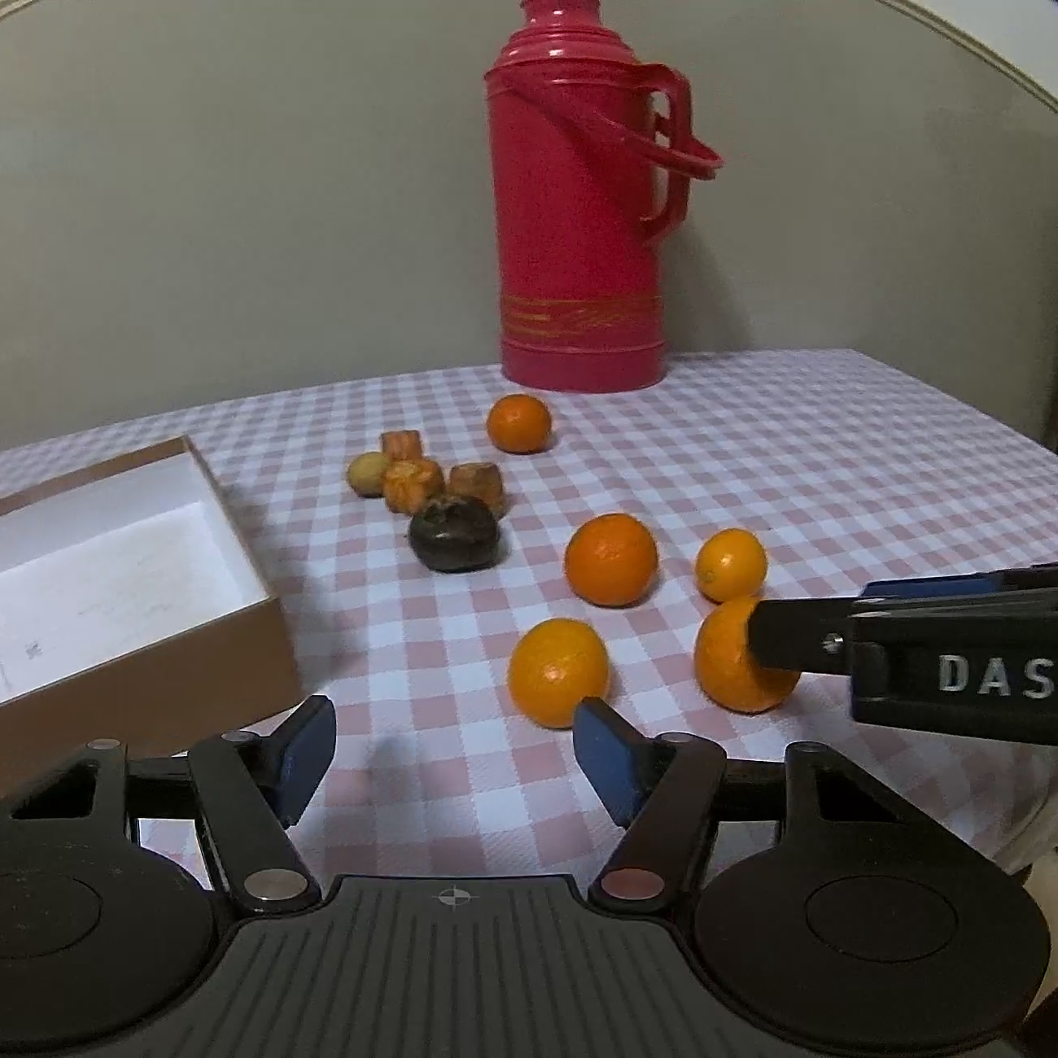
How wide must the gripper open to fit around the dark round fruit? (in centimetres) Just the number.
4.0
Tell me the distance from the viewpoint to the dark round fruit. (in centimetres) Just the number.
26.8
